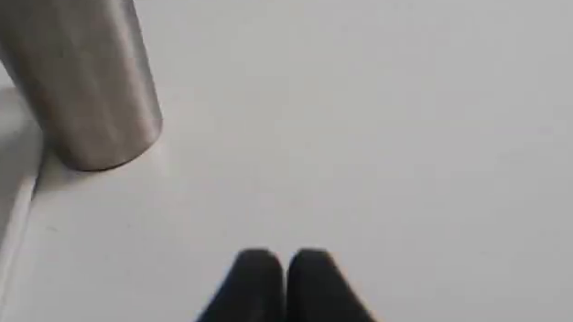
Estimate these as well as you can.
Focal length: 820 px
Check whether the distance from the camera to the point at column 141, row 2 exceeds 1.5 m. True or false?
false
